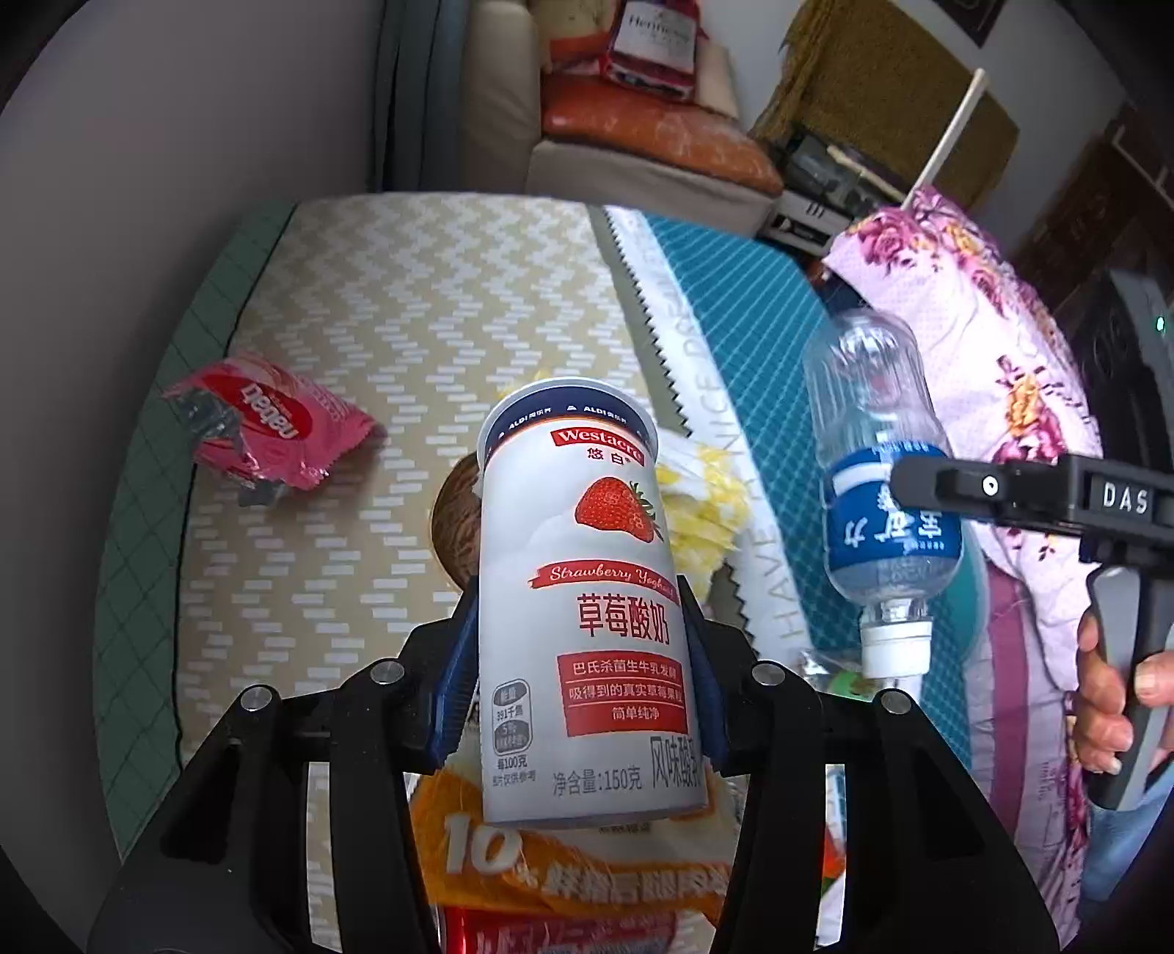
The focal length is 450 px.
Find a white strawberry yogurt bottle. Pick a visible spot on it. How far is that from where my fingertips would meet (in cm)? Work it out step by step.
Where the fingertips would meet: pixel (573, 594), depth ≈ 13.1 cm
White strawberry yogurt bottle: pixel (588, 717), depth ≈ 6.7 cm
Ahead = object depth - fingertip depth = 6.7 - 13.1 = -6.4 cm
Right of the fingertips ≈ 0.3 cm
Down from the fingertips ≈ 0.5 cm
Straight-line distance = √(ahead² + right² + down²) = √((-6.4)² + 0.3² + 0.5²) = 6.4 cm
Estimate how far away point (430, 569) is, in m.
0.202
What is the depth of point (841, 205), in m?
1.185
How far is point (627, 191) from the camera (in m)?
0.926
